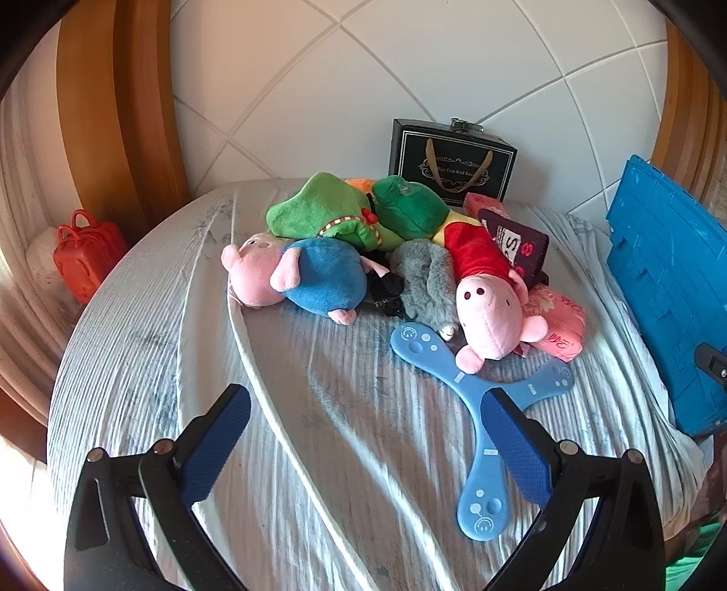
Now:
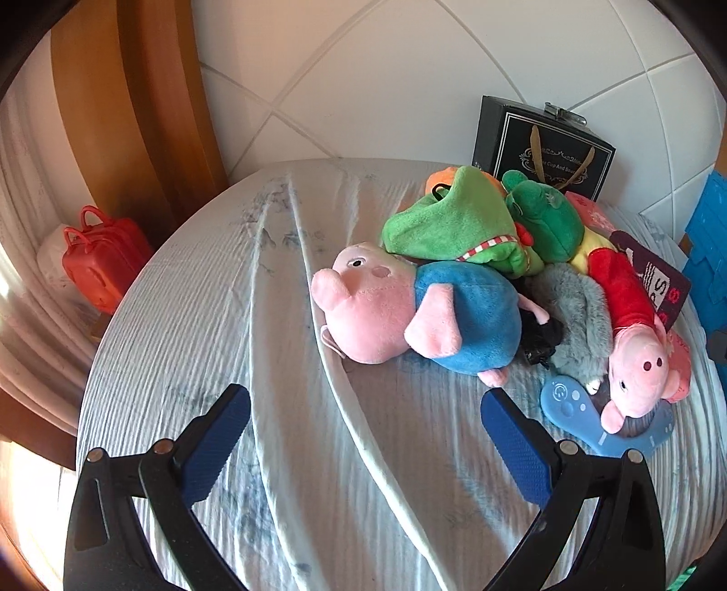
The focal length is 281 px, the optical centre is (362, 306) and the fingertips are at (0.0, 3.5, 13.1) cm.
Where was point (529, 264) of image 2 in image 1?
[379, 238]
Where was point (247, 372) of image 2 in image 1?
[181, 316]
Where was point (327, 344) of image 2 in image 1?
[231, 295]
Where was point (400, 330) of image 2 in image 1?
[268, 278]
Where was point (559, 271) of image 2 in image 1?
[410, 242]
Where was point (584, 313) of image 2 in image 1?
[426, 269]
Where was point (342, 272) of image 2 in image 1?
[242, 248]
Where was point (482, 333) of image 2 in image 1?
[320, 277]
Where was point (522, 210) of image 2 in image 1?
[377, 200]
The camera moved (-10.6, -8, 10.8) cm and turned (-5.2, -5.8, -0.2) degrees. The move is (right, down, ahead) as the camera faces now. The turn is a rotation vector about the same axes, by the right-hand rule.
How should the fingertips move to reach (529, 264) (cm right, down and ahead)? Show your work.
Match in image 1: (379, 238)
Lens distortion: too large to triangulate
Depth ≈ 23.8 cm
Right of the camera ≈ 16.3 cm
Down from the camera ≈ -4.0 cm
From the fingertips = (right, down, depth) - fingertips = (16.3, -4.0, 23.8) - (0.0, 3.5, 13.1) = (16.3, -7.5, 10.7) cm
Between the fingers? no
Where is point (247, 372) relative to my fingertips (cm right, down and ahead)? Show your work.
Match in image 1: (181, 316)
Lens distortion: large, but it has little effect on this depth
Corrected for the turn = (181, 316) rotated by (5.2, 5.8, 0.2) degrees = (219, 290)
Disparity in y = 290 - 372 = -82 px
Pixels from centre = 290 - 306 = -16 px
Depth = (focal length * move down - pixels from centre * move ahead) / disparity = (281 * (-8) - (-16) * 10.8) / (-82) = (-2248 - (-172.8)) / (-82) = -2075.2 / (-82) = 25.3 cm
Right of the camera ≈ -11.3 cm
Down from the camera ≈ 6.5 cm
From the fingertips = (right, down, depth) - fingertips = (-11.3, 6.5, 25.3) - (0.0, 3.5, 13.1) = (-11.3, 3.0, 12.2) cm
Between the fingers? no
